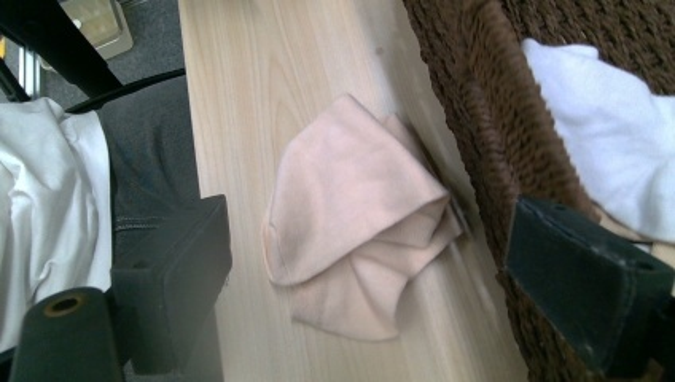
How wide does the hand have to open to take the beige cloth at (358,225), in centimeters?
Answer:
Approx. 10.3 centimeters
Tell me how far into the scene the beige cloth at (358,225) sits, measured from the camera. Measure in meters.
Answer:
Approx. 0.189 meters
